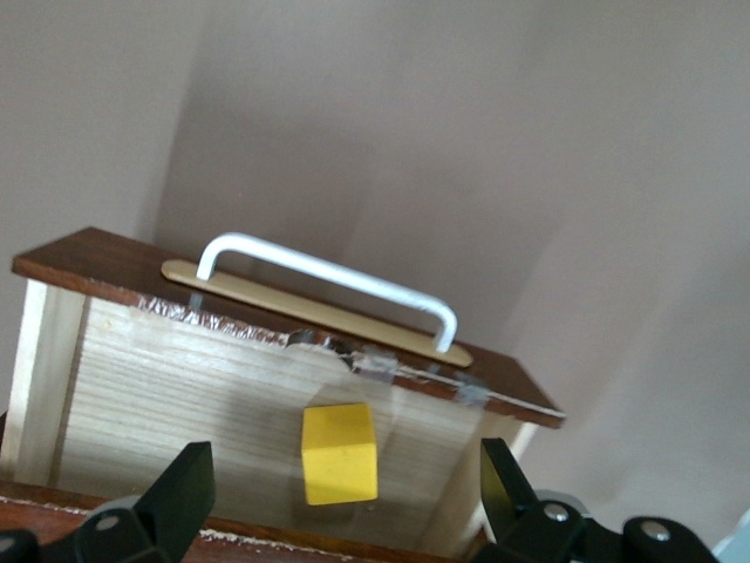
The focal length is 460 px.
<question>In a NumPy image array indexed as img[row, col] with row 0 at the top, is the row index of the small bright yellow block located at [340, 450] larger than that of the handle?
1. no 2. yes</question>
<answer>2</answer>
<question>To separate the handle from the gripper, is it good advice to move the handle toward the camera image's right?
1. no 2. yes</question>
<answer>1</answer>
<question>Sorting the image centre and the handle by x ascending, which comes first, the object or the centre?
1. the object 2. the centre</question>
<answer>1</answer>
